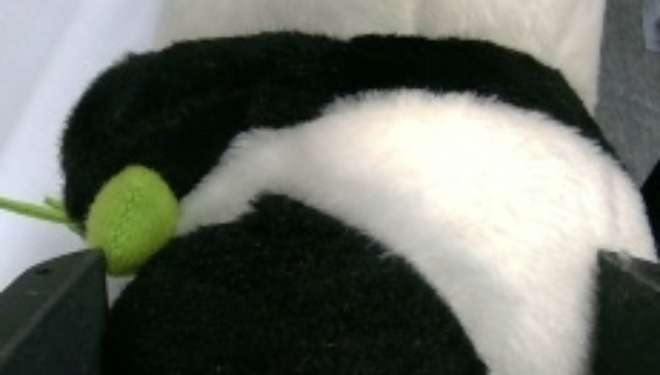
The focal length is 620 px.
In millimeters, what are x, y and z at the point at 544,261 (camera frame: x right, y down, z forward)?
(34, 12, 101)

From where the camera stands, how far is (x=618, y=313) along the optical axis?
93 mm

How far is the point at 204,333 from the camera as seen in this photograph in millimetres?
96

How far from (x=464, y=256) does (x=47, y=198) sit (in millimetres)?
176

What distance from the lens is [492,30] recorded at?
0.16 metres

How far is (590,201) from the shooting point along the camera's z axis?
12.8 cm

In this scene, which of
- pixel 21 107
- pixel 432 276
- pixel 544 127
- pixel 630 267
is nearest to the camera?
pixel 630 267

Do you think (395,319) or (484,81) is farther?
(484,81)

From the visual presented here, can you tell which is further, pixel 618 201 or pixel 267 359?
pixel 618 201

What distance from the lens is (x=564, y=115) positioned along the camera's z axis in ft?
0.46

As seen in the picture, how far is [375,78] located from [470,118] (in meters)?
0.02

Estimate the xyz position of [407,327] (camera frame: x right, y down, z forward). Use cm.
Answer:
(1.4, 2.5, 11.0)

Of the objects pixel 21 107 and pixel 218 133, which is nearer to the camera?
pixel 218 133

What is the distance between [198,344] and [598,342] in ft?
0.20

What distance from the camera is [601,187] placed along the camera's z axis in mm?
132

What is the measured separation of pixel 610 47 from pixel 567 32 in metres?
1.33

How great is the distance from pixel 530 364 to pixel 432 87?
0.06m

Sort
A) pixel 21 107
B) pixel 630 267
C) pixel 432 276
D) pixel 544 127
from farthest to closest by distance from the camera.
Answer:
pixel 21 107 → pixel 544 127 → pixel 432 276 → pixel 630 267

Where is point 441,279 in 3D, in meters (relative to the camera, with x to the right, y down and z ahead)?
(0.020, 0.017, 0.114)

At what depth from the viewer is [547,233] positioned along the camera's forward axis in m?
0.11

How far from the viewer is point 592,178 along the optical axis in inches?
5.22

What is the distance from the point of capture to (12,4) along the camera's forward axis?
280 mm
